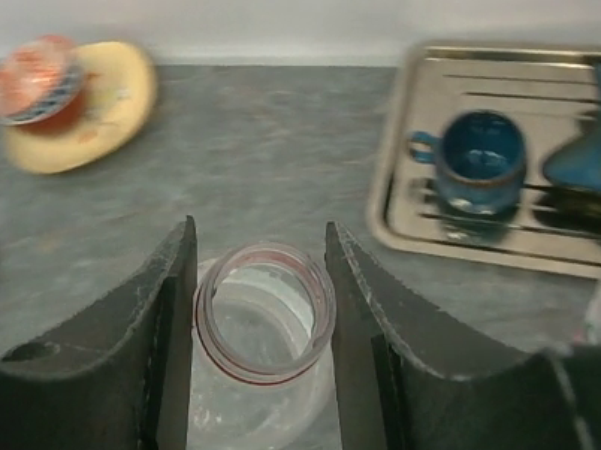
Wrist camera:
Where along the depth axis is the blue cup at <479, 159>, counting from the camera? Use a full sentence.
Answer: Judging by eye, the blue cup at <479, 159> is 0.548 m from the camera.
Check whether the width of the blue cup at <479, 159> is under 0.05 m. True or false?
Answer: False.
